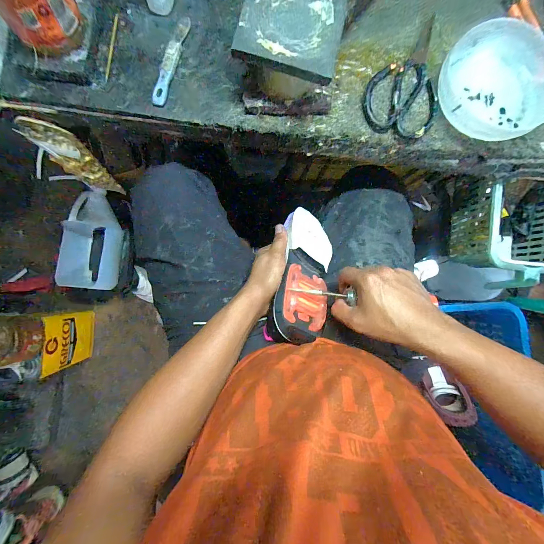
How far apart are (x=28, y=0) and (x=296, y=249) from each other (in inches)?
15.92

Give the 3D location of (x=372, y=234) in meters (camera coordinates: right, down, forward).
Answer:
(0.166, -0.062, 0.449)

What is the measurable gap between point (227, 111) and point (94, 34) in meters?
0.196

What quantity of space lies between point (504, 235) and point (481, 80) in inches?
12.74

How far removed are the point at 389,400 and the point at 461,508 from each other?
0.374 feet

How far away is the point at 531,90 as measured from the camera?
14.72 inches

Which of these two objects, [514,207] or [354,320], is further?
[514,207]

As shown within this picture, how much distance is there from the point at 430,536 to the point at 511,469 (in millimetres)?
211

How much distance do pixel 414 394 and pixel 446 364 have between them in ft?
0.187

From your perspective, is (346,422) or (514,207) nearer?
(346,422)

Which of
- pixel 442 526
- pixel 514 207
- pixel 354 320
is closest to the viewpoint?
pixel 442 526

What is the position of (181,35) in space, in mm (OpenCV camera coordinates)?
(-123, -322, 369)

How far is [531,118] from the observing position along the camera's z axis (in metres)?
0.371

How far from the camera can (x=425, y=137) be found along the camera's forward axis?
37.4 cm

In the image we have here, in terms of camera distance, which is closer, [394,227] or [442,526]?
[442,526]

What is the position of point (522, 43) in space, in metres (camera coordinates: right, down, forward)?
(0.334, -0.304, 0.361)

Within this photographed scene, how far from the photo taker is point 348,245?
1.478 feet

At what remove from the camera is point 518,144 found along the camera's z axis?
38.7 cm

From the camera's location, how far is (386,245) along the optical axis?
1.457 ft

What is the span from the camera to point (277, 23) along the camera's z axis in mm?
304

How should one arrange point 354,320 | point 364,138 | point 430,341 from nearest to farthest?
point 430,341 → point 354,320 → point 364,138

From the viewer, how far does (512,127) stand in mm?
373

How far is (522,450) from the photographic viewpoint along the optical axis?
284mm
